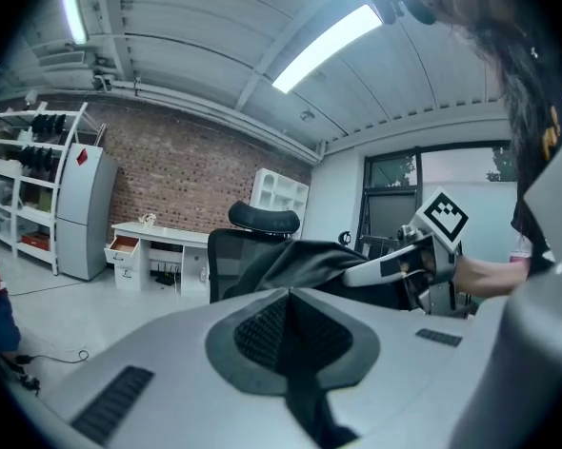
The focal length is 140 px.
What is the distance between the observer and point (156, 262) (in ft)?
5.343

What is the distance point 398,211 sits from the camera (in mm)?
1812

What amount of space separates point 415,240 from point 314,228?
2565 millimetres

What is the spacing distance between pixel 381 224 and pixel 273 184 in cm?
190.3

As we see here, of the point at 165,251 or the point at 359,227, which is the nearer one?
the point at 165,251

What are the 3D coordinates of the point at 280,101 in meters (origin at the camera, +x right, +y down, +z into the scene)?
(-0.020, -1.791, 1.682)

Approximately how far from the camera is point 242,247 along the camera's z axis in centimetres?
74.0

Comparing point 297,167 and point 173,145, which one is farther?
point 297,167

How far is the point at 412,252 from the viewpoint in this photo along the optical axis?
0.435 ft

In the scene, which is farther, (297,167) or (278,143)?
(297,167)

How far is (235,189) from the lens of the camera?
87.57 inches

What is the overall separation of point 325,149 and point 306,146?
446 millimetres

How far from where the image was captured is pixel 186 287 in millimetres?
1526

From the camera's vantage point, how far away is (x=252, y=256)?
745mm

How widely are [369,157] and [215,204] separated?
9.081 ft

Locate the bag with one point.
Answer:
(305, 262)

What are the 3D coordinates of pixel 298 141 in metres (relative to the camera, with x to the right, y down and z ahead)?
(0.357, -1.728, 2.688)

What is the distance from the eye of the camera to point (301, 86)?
135.9cm
